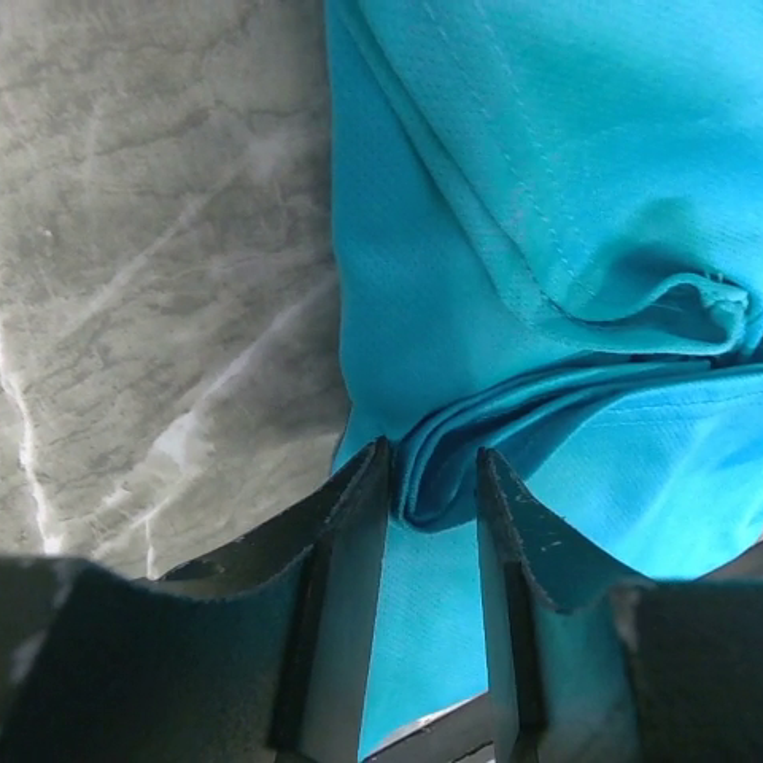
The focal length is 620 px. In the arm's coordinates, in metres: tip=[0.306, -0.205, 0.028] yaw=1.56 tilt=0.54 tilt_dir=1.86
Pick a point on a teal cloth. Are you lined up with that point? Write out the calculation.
Teal cloth: pixel (623, 218)
Going straight down, the gripper lands at: (425, 449)
Error right in the image ~ 0.047 m
Error up in the image ~ 0.051 m
Image right, in the arm's axes = (cos(yaw), sin(yaw)) = (cos(1.56), sin(1.56)) = (0.011, 1.000)
Image up, in the arm's axes = (-sin(yaw), cos(yaw)) = (-1.000, 0.011)
Move = error right * image right + error up * image up = 0.047 * (0.011, 1.000) + 0.051 * (-1.000, 0.011) = (-0.050, 0.048) m
Goal = tip + move = (0.306, -0.205) + (-0.050, 0.048) = (0.256, -0.157) m
Distance to move = sqrt((-0.050)**2 + 0.048**2) = 0.069 m
Lined up (within 0.02 m)? 0.069 >= 0.02, so no
